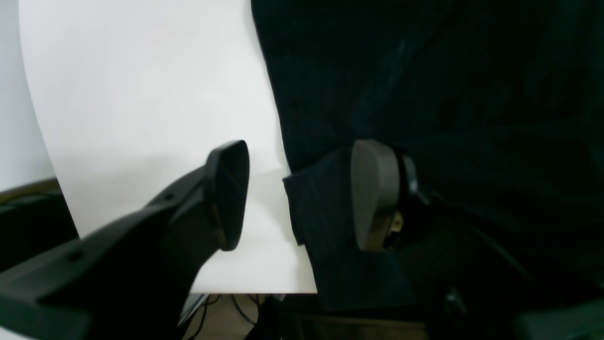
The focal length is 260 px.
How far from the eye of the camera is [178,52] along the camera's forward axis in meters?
0.205

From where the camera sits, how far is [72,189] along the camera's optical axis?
0.884 feet

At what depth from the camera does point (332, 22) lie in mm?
162

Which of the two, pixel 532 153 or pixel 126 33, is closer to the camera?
pixel 532 153

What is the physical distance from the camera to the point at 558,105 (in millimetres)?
146

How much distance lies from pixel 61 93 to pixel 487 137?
380mm

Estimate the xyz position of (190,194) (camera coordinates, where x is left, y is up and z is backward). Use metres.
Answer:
(0.036, -0.007, -0.079)

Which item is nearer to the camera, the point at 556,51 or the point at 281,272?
the point at 556,51

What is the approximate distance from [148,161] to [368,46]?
0.219 m

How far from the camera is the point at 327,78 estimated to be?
0.175 meters

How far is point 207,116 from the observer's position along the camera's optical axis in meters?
0.211

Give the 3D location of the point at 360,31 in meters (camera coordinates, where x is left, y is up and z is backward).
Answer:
(-0.033, 0.088, -0.159)

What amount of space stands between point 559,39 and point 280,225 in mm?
209

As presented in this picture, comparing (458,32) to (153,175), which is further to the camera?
(153,175)

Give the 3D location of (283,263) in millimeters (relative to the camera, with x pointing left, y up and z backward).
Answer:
(20, -77, -218)

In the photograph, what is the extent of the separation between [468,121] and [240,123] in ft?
0.524

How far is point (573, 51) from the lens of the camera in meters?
0.135

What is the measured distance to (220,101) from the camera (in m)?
0.203

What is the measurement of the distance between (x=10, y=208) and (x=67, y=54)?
1.016 metres

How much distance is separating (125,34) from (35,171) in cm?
32.1

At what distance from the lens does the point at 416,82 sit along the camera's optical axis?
160 mm
